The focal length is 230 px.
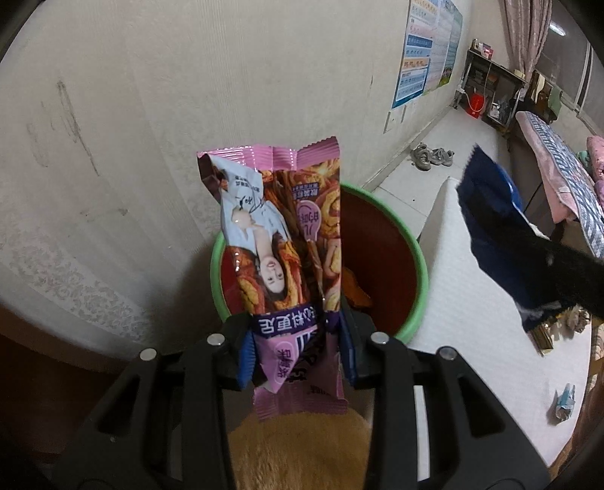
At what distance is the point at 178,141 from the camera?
0.24 m

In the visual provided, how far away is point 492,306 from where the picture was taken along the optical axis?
0.23m

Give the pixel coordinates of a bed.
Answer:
[566, 177]

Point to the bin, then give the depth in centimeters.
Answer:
[421, 264], 23.7 centimeters

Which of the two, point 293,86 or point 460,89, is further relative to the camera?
point 460,89

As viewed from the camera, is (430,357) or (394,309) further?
(394,309)

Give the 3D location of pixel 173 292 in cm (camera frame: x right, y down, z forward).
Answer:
(-24.1, 10.4, 38.5)

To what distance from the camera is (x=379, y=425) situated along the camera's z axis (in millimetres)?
43

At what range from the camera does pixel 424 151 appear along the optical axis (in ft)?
3.53

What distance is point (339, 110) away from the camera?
0.46 meters

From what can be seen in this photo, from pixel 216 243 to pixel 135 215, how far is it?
124mm

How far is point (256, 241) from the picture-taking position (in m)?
0.09

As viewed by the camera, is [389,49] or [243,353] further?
[389,49]

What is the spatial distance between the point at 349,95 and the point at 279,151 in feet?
1.49

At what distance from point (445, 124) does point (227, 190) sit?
6.806ft

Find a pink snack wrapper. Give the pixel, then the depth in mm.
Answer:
(279,241), 95 mm

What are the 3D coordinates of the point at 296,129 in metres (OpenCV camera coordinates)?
(-0.008, -0.200, 0.396)

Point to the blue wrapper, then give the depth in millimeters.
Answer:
(491,222), 94 millimeters

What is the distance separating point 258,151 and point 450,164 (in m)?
1.41

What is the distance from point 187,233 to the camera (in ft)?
1.12

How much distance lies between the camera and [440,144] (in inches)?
50.07

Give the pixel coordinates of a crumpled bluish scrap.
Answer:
(565, 401)
